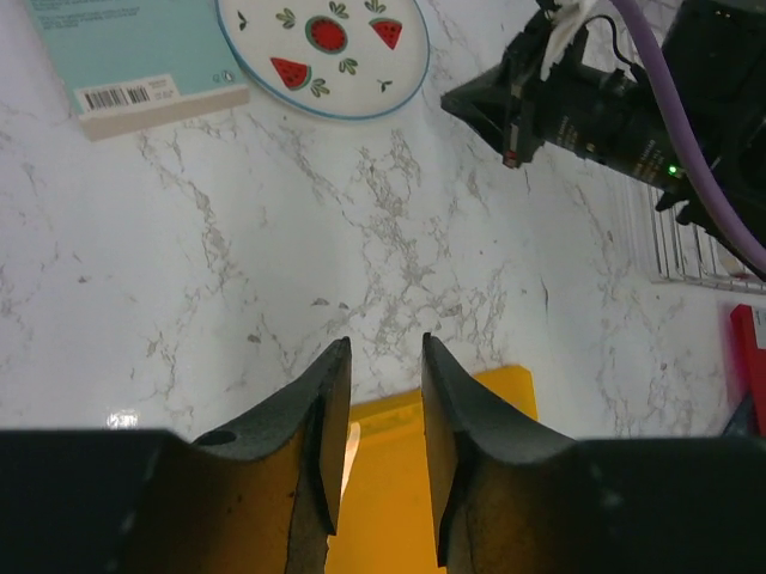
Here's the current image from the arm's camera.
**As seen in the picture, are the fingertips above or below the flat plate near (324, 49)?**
below

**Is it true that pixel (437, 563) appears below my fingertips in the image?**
yes

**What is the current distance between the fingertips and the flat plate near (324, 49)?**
38.7 cm

